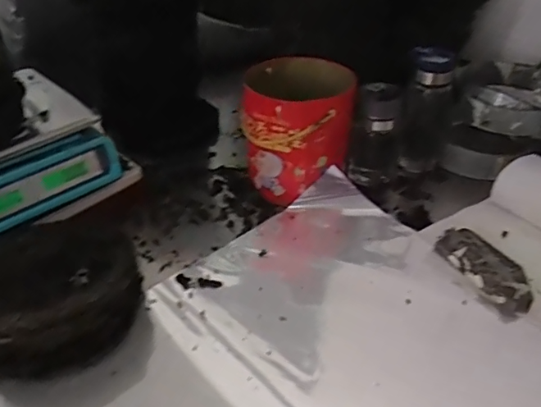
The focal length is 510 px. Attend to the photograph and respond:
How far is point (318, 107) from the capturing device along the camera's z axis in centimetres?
75.7

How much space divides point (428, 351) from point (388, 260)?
0.16 meters

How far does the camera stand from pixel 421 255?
0.75 m

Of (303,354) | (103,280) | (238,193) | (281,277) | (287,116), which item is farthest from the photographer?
(238,193)

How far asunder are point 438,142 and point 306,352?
1.975 ft

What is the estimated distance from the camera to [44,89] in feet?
2.60

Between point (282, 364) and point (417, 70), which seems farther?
point (417, 70)

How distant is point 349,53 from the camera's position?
1.02 m

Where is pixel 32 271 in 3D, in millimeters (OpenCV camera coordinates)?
(-261, 74, 562)

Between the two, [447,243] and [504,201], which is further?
[504,201]

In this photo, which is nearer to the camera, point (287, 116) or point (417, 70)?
point (287, 116)

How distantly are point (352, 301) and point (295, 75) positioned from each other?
1.422 feet

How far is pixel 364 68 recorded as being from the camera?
1.04 m

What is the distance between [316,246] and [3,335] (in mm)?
438

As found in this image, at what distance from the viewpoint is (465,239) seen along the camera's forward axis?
74.9 cm

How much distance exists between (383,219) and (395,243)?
4.5 centimetres

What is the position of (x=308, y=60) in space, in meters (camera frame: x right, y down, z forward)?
(0.065, -0.245, 0.879)

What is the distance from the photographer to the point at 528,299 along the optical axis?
653mm

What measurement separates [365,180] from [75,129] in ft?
1.61

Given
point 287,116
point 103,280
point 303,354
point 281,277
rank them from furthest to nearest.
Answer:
point 287,116
point 281,277
point 303,354
point 103,280

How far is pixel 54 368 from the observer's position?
1.860 ft

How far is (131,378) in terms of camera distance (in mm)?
615

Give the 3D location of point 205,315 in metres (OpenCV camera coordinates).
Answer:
(-0.083, 0.143, 0.656)
